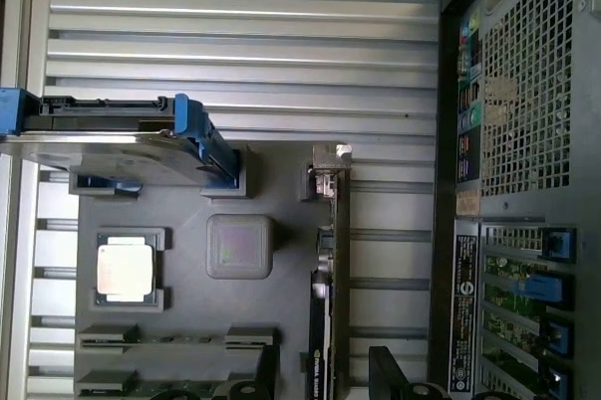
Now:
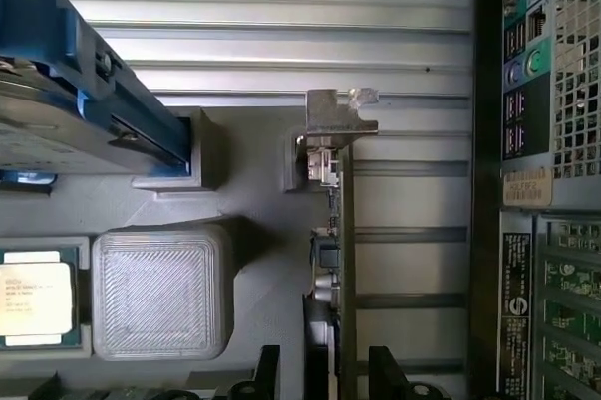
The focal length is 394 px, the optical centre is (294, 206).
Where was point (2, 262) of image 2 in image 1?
[106, 243]
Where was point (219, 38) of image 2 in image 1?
[258, 91]
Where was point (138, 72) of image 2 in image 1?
hidden
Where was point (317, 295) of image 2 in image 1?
[319, 267]
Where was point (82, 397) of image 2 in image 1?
[157, 339]
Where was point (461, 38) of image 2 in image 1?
[431, 93]
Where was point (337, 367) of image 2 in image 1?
[330, 311]
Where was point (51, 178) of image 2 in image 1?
[138, 187]
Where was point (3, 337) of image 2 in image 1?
[105, 295]
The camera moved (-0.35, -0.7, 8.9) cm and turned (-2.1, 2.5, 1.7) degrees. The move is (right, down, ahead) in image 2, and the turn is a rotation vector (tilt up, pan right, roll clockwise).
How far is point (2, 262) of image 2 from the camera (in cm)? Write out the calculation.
In image 1: (106, 243)
Lens distortion: small
Without the rotation = (106, 243) rotated by (2.1, -2.5, -1.7) degrees = (86, 235)
Shift in x = 86 − 2 = 84 px
Pixels from centre = 86 − 294 = -208 px
Depth = (focal length × move right − pixels from centre × move ahead) / shift = (394 × (-0.35) − (-208) × 8.9) / 84 = (-137.9 − (-1851.2)) / 84 = 1713.3 / 84 = 20.4 cm
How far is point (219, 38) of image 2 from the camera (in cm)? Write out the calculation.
In image 1: (258, 91)
Lens distortion: small
Without the rotation = (258, 91) rotated by (2.1, -2.5, -1.7) degrees = (236, 76)
Shift in y = 76 − 38 = 38 px
Pixels from centre = 76 − 206 = -130 px
Depth = (focal length × move down − pixels from centre × move ahead) / shift = (394 × (-0.7) − (-130) × 8.9) / 38 = (-275.8 − (-1157)) / 38 = 881.2 / 38 = 23.2 cm
